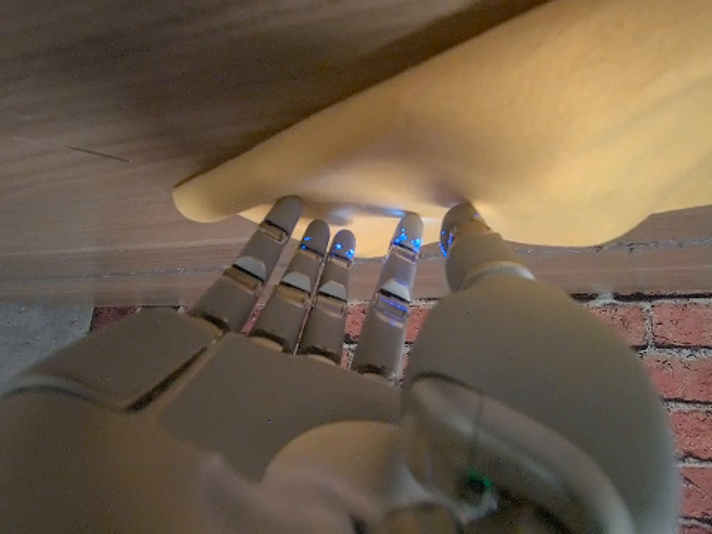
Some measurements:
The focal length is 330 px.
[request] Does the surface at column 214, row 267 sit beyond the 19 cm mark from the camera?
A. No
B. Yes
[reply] B
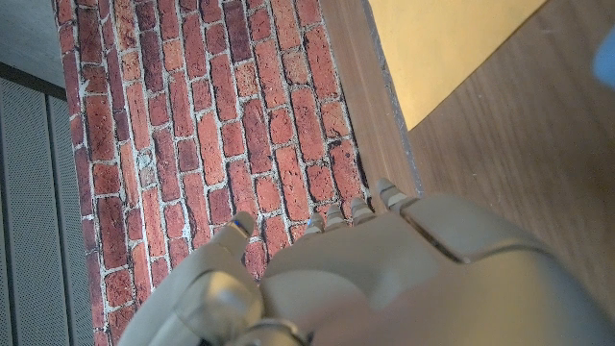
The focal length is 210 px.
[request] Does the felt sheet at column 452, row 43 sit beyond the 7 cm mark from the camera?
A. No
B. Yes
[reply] B
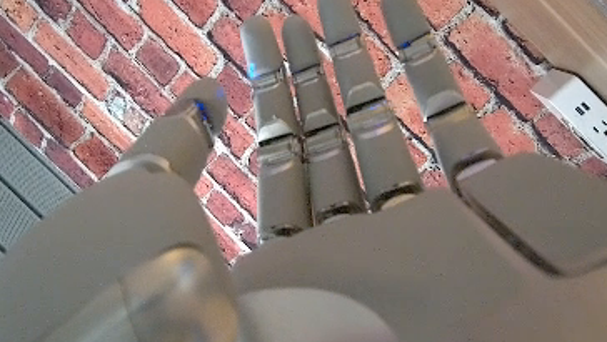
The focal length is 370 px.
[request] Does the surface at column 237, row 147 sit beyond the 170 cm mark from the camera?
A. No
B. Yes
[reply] A
